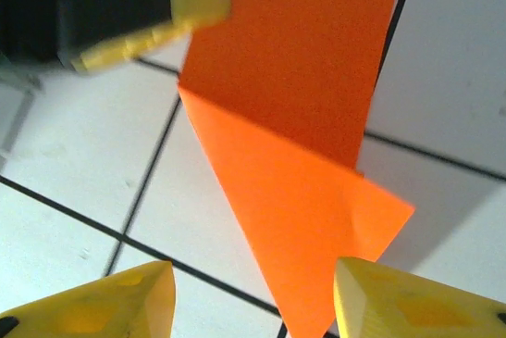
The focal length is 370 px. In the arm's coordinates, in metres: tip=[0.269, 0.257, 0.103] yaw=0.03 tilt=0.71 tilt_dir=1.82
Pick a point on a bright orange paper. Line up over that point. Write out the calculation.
Bright orange paper: at (297, 212)
Where the gripper would land: (283, 256)
Error right in the picture ≈ 0.008 m
Error up in the picture ≈ 0.020 m
Picture right, in the arm's axes = (cos(yaw), sin(yaw)) = (cos(0.03), sin(0.03)) = (1.000, 0.030)
Picture up, in the arm's axes = (-sin(yaw), cos(yaw)) = (-0.030, 1.000)
Move = error right × picture right + error up × picture up = 0.008 × (1.000, 0.030) + 0.020 × (-0.030, 1.000) = (0.007, 0.020) m
New position = tip + move = (0.269, 0.257) + (0.007, 0.020) = (0.276, 0.277) m
Length of the move = √(0.007² + 0.020²) = 0.021 m
Lined up already (within 0.02 m)? 0.021 ≥ 0.02, so no
